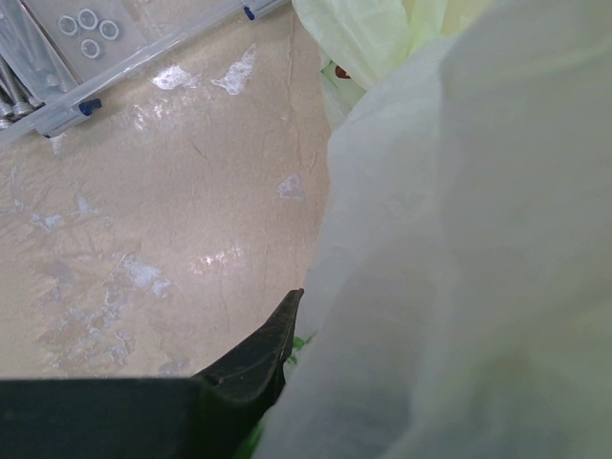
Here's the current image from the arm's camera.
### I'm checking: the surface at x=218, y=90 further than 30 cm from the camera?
no

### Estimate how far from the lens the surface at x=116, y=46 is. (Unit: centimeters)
22.0

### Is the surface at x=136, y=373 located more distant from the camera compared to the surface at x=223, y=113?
yes

